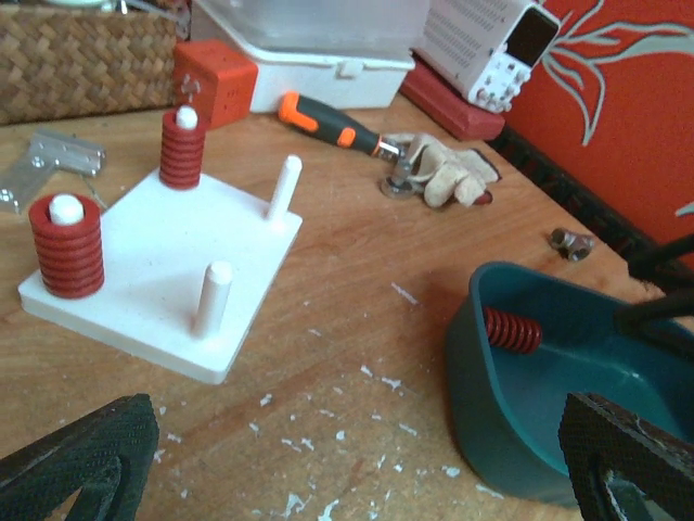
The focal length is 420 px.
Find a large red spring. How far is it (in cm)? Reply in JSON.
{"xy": [65, 248], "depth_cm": 20.5}
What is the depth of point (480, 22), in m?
0.598
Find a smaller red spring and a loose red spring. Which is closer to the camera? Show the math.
Smaller red spring: at (182, 148), depth ≈ 29.5 cm
Loose red spring: at (510, 331), depth ≈ 33.4 cm
Depths: 29.5 < 33.4
Closer to the camera: smaller red spring
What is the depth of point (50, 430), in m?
0.200
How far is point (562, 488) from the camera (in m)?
0.234
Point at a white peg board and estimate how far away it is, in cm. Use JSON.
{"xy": [164, 272], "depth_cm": 26.7}
